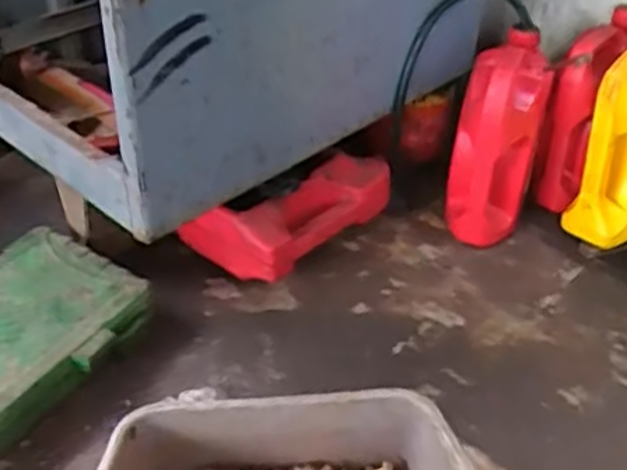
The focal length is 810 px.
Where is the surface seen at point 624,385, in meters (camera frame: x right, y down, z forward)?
(0.380, 0.183, 0.976)

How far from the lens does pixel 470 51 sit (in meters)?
1.108

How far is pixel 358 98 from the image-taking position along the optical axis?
1000 millimetres

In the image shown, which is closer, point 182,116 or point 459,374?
point 182,116

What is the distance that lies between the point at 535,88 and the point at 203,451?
0.607 metres

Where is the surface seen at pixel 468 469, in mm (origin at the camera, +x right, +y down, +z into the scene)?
(141, 214, 736)

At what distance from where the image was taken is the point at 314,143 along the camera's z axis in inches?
39.10

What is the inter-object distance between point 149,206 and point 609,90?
1.873ft

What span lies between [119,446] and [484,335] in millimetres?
487

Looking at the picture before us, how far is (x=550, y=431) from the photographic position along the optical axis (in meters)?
0.914

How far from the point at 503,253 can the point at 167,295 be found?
467 millimetres

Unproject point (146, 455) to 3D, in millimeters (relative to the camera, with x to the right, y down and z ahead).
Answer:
(-161, 213, 790)

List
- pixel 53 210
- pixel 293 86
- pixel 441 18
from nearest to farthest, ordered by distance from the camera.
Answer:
pixel 293 86
pixel 441 18
pixel 53 210

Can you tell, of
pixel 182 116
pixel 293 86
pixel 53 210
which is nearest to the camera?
pixel 182 116

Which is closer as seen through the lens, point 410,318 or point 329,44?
point 329,44

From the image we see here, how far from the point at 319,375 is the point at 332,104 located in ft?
1.075

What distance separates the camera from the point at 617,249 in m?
1.128

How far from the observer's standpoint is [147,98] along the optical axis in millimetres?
791

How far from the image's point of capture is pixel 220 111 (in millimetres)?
870

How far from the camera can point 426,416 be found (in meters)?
0.798

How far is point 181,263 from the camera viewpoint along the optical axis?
112.3 centimetres

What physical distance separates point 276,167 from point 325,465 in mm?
352
